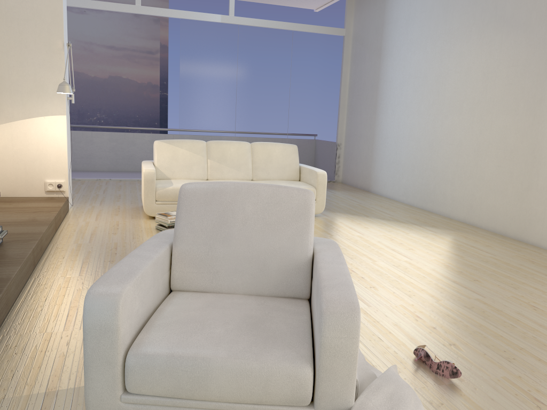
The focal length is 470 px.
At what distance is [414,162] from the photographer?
6.90 meters

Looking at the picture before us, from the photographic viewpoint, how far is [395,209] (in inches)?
260

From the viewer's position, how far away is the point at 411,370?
2.27m

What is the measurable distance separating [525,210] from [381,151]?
3.08 metres

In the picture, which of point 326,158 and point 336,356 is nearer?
point 336,356

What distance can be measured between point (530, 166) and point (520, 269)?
56.4 inches

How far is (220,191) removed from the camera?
2.15m

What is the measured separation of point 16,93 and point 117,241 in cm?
222

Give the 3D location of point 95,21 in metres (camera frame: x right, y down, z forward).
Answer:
(-4.72, -4.86, 12.55)

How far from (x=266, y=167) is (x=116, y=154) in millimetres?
4177

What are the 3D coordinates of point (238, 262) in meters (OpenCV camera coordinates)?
(-0.15, 0.25, 2.07)

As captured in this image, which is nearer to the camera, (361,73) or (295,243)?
(295,243)

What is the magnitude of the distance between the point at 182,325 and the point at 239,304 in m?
0.29

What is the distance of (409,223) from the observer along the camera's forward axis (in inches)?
223

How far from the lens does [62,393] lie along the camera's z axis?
195cm

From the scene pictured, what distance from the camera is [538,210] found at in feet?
15.8

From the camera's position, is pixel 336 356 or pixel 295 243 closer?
pixel 336 356

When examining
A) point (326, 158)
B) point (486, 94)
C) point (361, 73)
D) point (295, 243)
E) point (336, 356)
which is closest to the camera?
point (336, 356)

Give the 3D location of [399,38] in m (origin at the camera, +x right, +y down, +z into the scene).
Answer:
(1.93, -2.56, 7.27)

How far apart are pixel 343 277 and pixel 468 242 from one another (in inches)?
140

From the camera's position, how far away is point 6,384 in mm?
1994

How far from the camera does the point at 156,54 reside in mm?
14432

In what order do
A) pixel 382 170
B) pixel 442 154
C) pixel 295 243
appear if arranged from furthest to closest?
pixel 382 170, pixel 442 154, pixel 295 243
